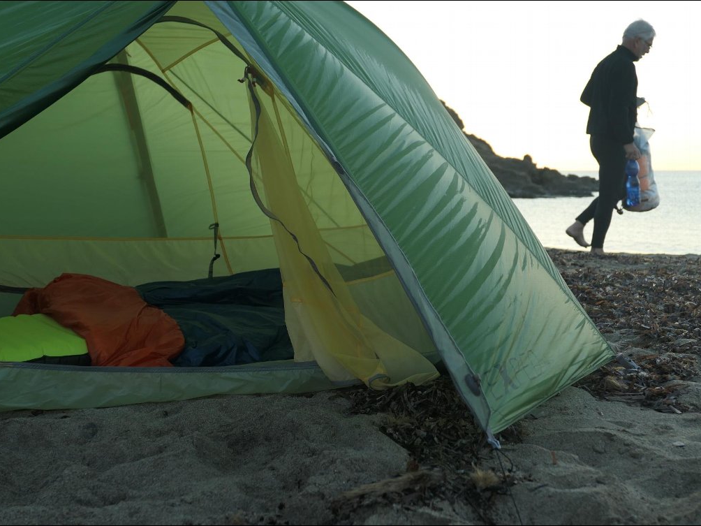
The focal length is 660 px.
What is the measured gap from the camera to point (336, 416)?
2.22 metres

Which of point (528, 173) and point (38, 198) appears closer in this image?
point (38, 198)

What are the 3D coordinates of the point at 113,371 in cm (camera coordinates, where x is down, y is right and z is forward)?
(40, -87, 242)

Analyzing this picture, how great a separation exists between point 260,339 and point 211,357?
0.77 ft

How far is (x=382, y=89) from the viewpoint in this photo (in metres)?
2.45

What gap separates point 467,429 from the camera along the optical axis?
6.92ft

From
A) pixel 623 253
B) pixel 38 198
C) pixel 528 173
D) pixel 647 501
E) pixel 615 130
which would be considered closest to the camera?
pixel 647 501

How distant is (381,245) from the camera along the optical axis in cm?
204

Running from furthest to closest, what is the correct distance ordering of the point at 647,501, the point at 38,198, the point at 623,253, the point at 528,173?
the point at 528,173 → the point at 623,253 → the point at 38,198 → the point at 647,501

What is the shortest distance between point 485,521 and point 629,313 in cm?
229

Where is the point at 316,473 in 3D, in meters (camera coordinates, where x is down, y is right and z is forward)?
(0.58, -0.09, 1.84)

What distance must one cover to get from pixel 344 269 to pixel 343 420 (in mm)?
987

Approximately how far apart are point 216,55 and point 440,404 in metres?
2.32

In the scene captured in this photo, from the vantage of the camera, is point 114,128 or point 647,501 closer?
point 647,501

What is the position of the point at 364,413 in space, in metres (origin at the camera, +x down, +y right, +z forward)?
(0.52, 0.05, 2.29)

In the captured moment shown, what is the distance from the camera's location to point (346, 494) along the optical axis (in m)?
1.68

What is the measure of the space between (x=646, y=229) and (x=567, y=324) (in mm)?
9658

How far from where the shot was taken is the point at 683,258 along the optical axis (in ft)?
18.9

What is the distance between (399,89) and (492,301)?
96 centimetres

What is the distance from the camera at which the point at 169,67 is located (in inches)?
142

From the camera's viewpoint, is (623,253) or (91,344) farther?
(623,253)

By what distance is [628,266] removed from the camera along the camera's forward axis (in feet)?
16.8

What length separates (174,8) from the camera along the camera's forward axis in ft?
10.0
